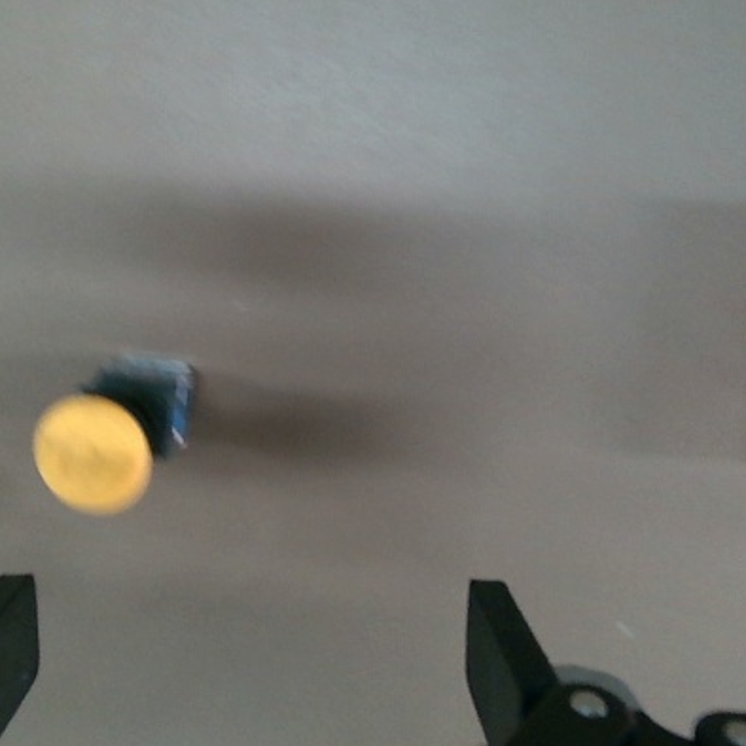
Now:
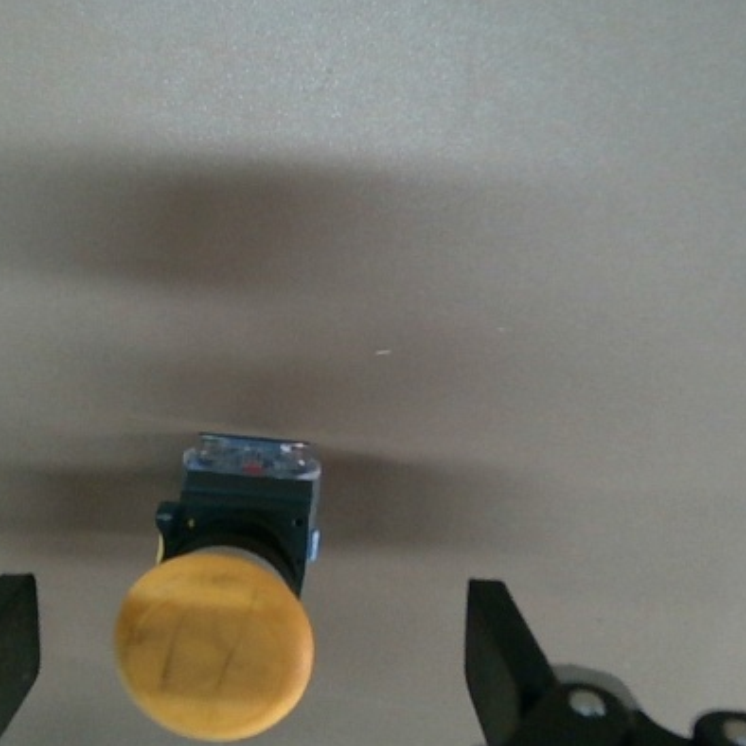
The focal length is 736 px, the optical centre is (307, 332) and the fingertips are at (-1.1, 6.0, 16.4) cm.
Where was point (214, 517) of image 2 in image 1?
[110, 392]
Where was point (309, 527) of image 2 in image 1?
[170, 405]
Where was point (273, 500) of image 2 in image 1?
[150, 386]
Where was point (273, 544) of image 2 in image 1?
[145, 412]
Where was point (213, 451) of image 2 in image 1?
[122, 362]
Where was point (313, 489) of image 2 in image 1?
[178, 383]
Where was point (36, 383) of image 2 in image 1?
[13, 318]
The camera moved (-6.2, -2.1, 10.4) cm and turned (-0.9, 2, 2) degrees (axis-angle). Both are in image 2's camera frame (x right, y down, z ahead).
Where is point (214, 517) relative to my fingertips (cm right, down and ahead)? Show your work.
In image 1: (110, 392)
Lens distortion: small
With the camera's turn undone = (110, 392) rotated by (0.9, -2, -2) degrees = (85, 388)
Shift in x = 85 − 214 = -129 px
Pixels from centre = 85 − 307 = -222 px
Depth = (focal length × move right − pixels from centre × move ahead) ÷ shift = (736 × (-6.2) − (-222) × 10.4) ÷ (-129) = (-4563.2 − (-2308.8)) ÷ (-129) = -2254.4 ÷ (-129) = 17.5 cm
Right of the camera = (x − centre x) × depth ÷ focal length = (214 − 307) × 17.5 ÷ 736 = -2.2 cm
Down from the camera = (y − centre y) × depth ÷ focal length = (517 − 332) × 17.5 ÷ 736 = 4.4 cm
From the fingertips = (right, down, depth) − fingertips = (-2.2, 4.4, 17.5) − (-1.1, 6.0, 16.4) = (-1.1, -1.6, 1.1) cm
Between the fingers? maybe
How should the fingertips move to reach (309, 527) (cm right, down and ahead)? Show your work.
In image 1: (170, 405)
Lens distortion: small
With the camera's turn undone = (170, 405) rotated by (0.9, -2, -2) degrees = (146, 399)
Shift in x = 146 − 309 = -163 px
Pixels from centre = 146 − 307 = -161 px
Depth = (focal length × move right − pixels from centre × move ahead) ÷ shift = (736 × (-6.2) − (-161) × 10.4) ÷ (-163) = (-4563.2 − (-1674.4)) ÷ (-163) = -2888.8 ÷ (-163) = 17.7 cm
Right of the camera = (x − centre x) × depth ÷ focal length = (309 − 307) × 17.7 ÷ 736 = 0.0 cm
Down from the camera = (y − centre y) × depth ÷ focal length = (527 − 332) × 17.7 ÷ 736 = 4.7 cm
From the fingertips = (right, down, depth) − fingertips = (0.0, 4.7, 17.7) − (-1.1, 6.0, 16.4) = (1.1, -1.3, 1.3) cm
Between the fingers? maybe
